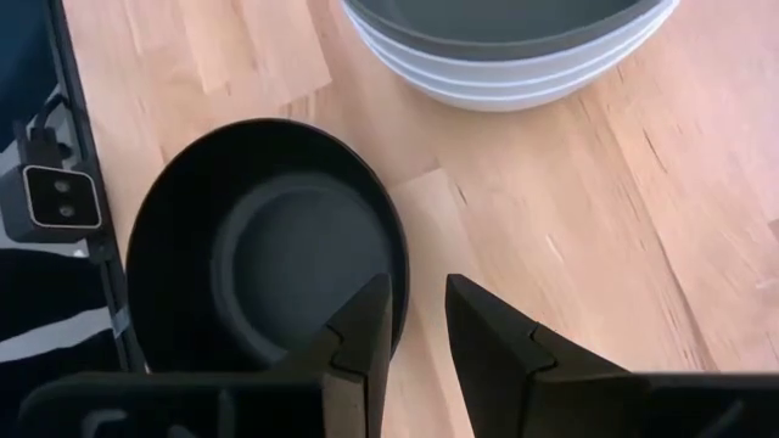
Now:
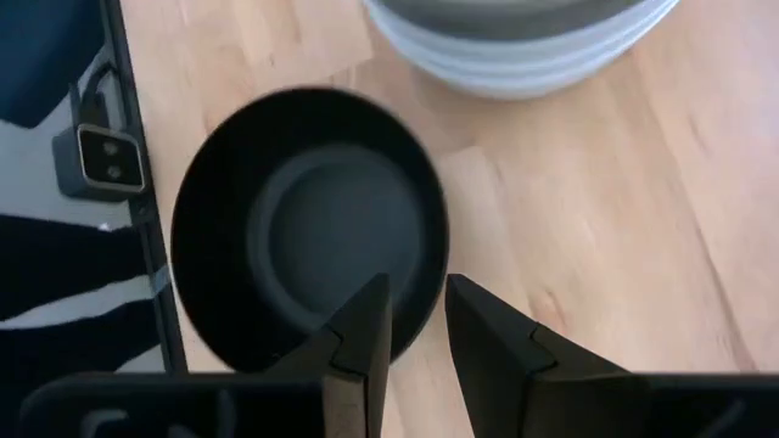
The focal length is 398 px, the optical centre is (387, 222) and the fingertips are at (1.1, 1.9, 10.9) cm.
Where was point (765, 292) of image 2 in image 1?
[728, 304]
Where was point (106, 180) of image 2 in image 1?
[56, 222]
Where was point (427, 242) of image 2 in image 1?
[392, 266]
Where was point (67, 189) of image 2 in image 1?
[15, 233]
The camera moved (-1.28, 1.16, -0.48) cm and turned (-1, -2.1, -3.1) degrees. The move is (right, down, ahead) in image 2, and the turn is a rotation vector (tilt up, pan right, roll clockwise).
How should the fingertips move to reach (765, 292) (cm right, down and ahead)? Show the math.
In image 1: (728, 304)
Lens distortion: small
Corrected for the turn = (728, 304) rotated by (1, 2.1, 3.1) degrees = (748, 319)
Disparity in y = 319 - 292 = 27 px
Pixels from centre = 319 - 222 = 97 px
Depth = (focal length * move down - pixels from centre * move ahead) / disparity = (398 * 1.16 - 97 * (-0.48)) / 27 = (461.68 - (-46.56)) / 27 = 508.24 / 27 = 18.8 cm
Right of the camera ≈ 18.1 cm
Down from the camera ≈ 3.4 cm
From the fingertips = (right, down, depth) - fingertips = (18.1, 3.4, 18.8) - (1.1, 1.9, 10.9) = (17.0, 1.5, 7.9) cm
Is that point where the fingertips would close? no
